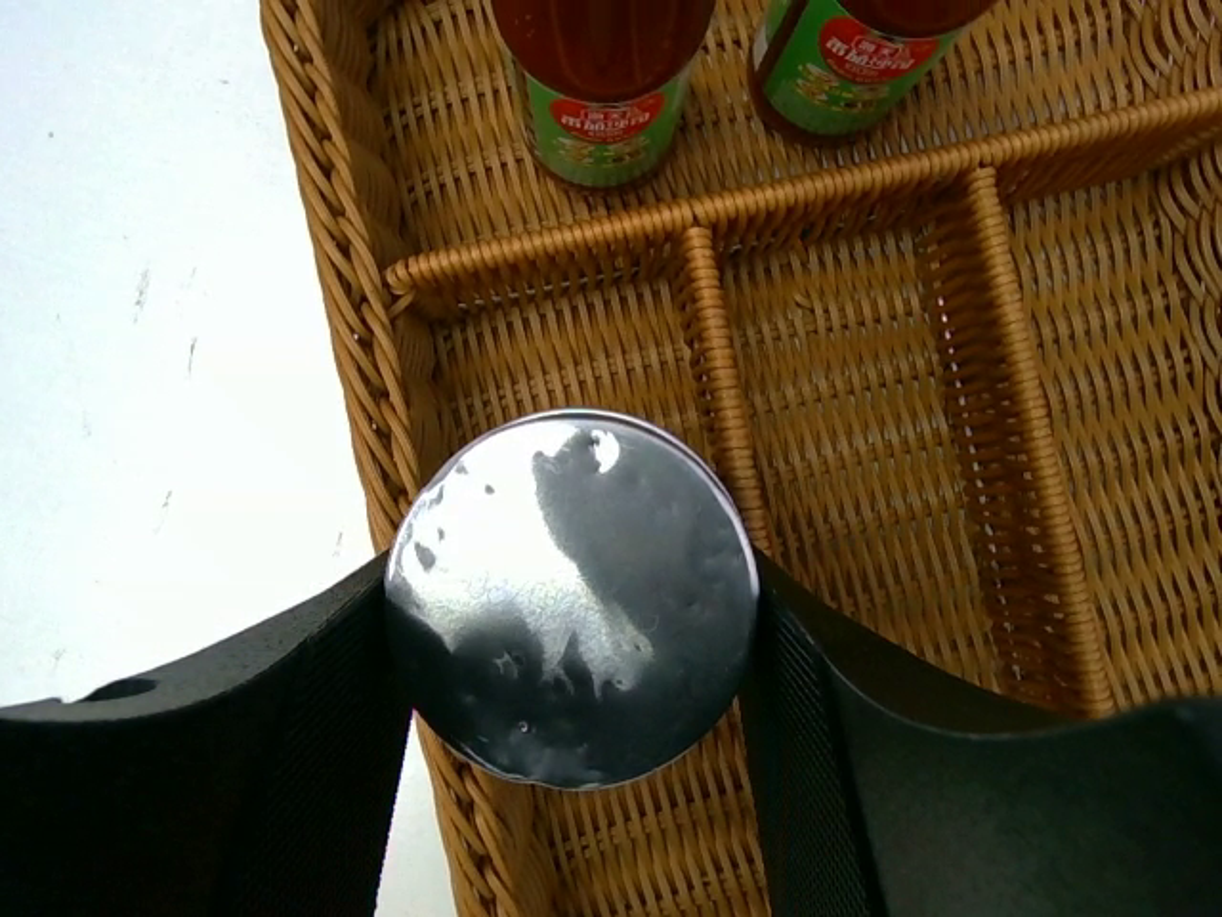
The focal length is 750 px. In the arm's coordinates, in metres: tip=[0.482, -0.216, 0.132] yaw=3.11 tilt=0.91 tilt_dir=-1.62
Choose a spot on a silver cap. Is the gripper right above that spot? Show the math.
Silver cap: at (568, 597)
Spot straight below the gripper: (578, 552)
Gap right in the image ≈ 0.000 m
Gap up in the image ≈ -0.003 m
Image right, in the arm's axes = (cos(yaw), sin(yaw)) = (cos(3.11), sin(3.11)) = (-1.000, 0.032)
Image up, in the arm's axes = (-sin(yaw), cos(yaw)) = (-0.032, -1.000)
Move = gap right × image right + gap up × image up = 0.000 × (-1.000, 0.032) + (-0.003) × (-0.032, -1.000) = (0.000, 0.003) m
Goal = tip + move = (0.482, -0.216) + (0.000, 0.003) = (0.482, -0.213) m
Length of the move = √(0.000² + 0.003²) = 0.003 m
Lined up (within 0.02 m)? 0.003 < 0.02, so yes
